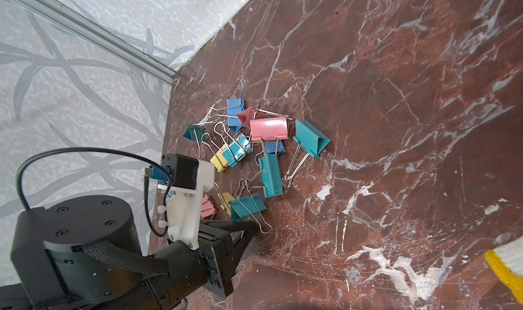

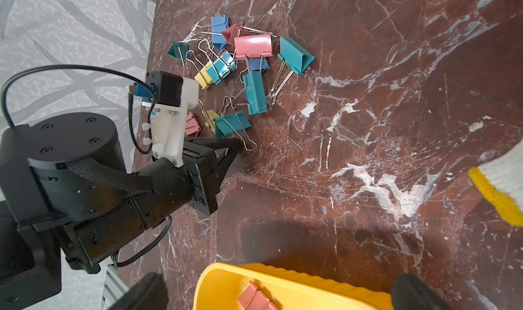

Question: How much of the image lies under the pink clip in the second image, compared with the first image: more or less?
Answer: More

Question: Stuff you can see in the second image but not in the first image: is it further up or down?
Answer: Down

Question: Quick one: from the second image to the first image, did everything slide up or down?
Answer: Down

